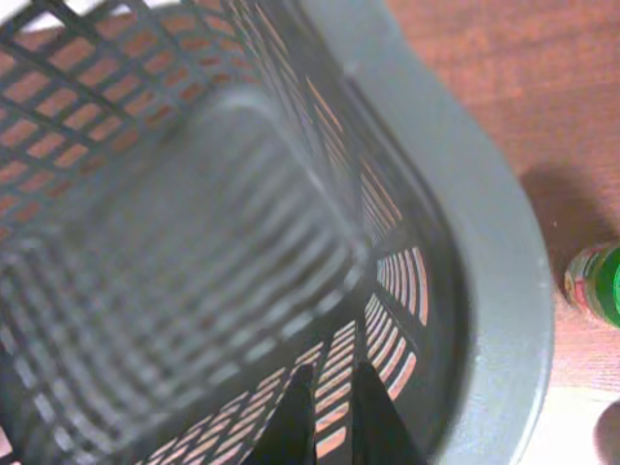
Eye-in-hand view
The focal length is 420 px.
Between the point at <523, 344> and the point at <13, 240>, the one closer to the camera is the point at <523, 344>.
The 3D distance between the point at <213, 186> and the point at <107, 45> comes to 133 mm.
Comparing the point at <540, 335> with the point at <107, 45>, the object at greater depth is the point at <107, 45>.
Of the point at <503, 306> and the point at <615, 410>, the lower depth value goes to the point at <503, 306>.
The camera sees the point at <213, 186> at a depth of 373 mm.
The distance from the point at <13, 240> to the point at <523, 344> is 446 mm.
